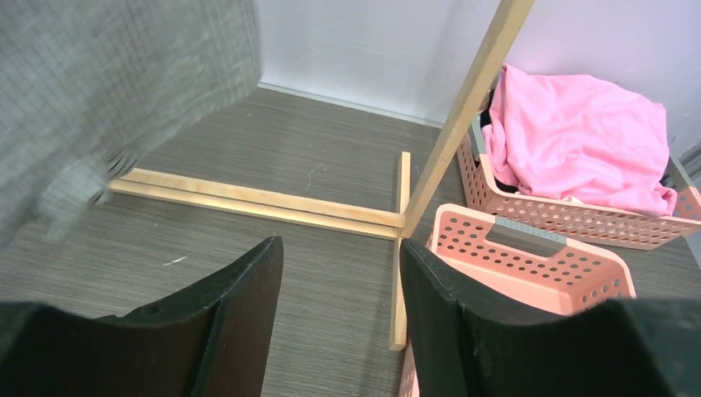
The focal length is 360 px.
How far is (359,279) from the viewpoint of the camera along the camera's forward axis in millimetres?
412

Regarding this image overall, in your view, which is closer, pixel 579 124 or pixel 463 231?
pixel 463 231

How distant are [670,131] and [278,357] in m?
0.68

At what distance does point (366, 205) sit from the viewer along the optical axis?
47.8 cm

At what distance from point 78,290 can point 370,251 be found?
31.3 centimetres

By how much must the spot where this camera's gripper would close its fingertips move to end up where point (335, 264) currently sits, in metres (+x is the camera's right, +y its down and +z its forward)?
(-0.010, 0.054, 0.271)

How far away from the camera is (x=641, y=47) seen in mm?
481

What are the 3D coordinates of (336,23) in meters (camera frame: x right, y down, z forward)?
(-0.015, -0.264, 0.523)

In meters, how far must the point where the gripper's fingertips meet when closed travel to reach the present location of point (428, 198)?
0.23

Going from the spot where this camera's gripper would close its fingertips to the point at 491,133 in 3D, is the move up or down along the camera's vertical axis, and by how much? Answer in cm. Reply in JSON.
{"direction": "up", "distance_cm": 11.0}

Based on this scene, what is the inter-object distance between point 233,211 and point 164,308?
0.37 metres

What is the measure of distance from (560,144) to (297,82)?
41.3 centimetres

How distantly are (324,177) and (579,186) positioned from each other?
31.9 cm

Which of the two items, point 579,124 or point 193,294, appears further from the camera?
point 579,124

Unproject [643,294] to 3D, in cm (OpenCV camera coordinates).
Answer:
(38.5, 11.9, 45.7)

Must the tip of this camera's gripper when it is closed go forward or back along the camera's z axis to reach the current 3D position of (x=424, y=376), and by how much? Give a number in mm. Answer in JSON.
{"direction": "back", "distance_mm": 43}

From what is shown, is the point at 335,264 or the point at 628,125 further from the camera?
the point at 628,125

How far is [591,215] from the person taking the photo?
1.420 ft

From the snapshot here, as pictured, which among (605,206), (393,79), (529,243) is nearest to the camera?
(529,243)

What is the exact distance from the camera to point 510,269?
431 millimetres

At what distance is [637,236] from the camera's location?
46.7 cm

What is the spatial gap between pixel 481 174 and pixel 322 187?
0.682ft

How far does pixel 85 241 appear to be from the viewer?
0.39 metres

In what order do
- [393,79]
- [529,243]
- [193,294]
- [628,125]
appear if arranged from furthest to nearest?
[393,79] → [628,125] → [529,243] → [193,294]

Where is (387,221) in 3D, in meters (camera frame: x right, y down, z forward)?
(0.047, 0.021, 0.413)

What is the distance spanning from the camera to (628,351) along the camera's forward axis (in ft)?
0.11

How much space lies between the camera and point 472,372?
6.7 cm
